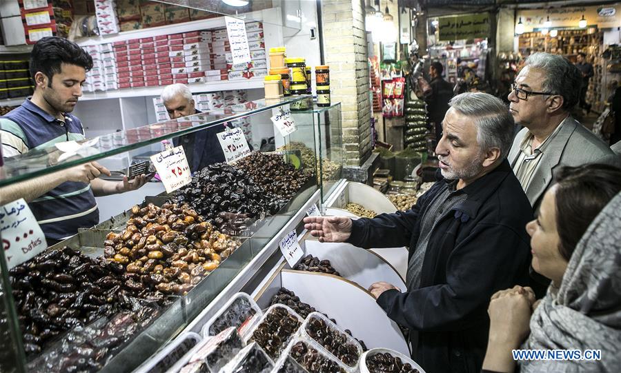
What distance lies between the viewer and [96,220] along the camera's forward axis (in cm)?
310

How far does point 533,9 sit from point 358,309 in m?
15.2

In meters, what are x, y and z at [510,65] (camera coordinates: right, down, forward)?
(7.04, -4.26, 14.27)

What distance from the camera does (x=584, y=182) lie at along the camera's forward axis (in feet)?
3.69

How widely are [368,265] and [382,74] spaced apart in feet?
18.5

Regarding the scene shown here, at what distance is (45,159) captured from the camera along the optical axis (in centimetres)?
129

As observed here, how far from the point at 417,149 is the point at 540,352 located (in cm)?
774

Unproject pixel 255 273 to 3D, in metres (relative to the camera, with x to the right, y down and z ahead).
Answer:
(-0.31, 0.49, 2.29)

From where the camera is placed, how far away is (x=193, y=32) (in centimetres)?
542

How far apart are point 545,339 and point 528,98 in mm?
2134

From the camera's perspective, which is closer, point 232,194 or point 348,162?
point 232,194

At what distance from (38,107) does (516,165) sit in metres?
3.42

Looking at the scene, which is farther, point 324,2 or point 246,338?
point 324,2

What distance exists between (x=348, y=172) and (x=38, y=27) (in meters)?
4.22

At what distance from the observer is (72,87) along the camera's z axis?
283cm

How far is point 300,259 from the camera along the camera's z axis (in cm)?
292

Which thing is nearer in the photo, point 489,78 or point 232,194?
point 232,194

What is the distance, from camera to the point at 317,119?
11.4 feet

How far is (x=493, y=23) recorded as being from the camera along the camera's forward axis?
555 inches

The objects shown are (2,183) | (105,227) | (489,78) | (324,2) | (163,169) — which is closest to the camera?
(2,183)

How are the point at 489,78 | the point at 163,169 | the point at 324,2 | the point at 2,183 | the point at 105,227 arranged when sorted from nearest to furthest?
the point at 2,183 → the point at 163,169 → the point at 105,227 → the point at 324,2 → the point at 489,78

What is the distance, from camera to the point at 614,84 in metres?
9.63

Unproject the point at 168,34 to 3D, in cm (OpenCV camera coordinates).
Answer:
(-195, -208, 557)
